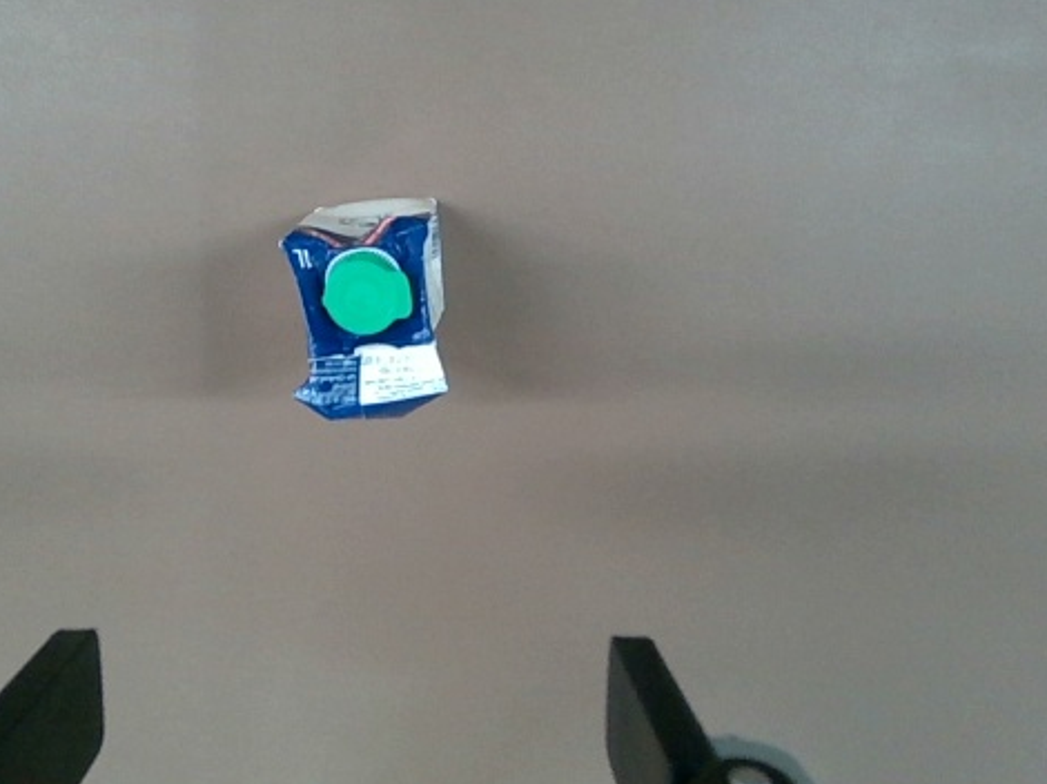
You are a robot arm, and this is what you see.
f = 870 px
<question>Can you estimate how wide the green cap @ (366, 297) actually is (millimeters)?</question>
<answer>33 mm</answer>
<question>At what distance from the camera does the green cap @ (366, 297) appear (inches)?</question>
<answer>13.1 in</answer>
